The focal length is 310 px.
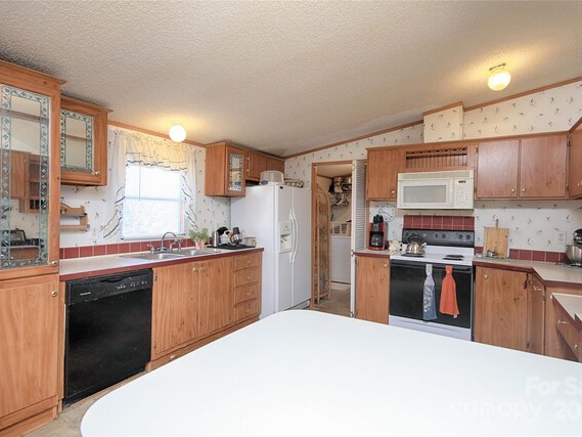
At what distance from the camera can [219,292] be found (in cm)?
322

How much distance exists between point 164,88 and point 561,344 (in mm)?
3178

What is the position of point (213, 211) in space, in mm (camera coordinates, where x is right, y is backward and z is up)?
(-974, -3992, 90)

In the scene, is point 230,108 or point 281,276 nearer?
point 230,108

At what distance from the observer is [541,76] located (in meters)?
2.71

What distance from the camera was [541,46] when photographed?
2.18m

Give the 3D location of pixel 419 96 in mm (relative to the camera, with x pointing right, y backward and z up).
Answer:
(1235, -2939, 1163)

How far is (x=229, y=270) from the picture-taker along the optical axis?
11.0 feet

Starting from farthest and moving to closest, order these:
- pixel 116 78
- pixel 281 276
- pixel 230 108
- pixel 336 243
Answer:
pixel 336 243 → pixel 281 276 → pixel 230 108 → pixel 116 78

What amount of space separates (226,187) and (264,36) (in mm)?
2136

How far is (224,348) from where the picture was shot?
96 centimetres

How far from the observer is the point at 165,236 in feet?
11.2

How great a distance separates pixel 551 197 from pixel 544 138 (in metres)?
0.54

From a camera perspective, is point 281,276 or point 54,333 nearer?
point 54,333

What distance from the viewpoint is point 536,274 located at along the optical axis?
7.86 feet

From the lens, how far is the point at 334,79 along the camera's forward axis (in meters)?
2.44

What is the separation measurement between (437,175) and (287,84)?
6.02ft

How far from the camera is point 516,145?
9.57 feet

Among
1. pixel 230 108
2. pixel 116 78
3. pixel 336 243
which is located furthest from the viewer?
pixel 336 243

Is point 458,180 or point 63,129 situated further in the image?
point 458,180

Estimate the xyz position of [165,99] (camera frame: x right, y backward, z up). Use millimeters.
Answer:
(-1011, -2571, 958)

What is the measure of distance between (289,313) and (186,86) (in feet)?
6.24

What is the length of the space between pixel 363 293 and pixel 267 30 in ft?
8.96
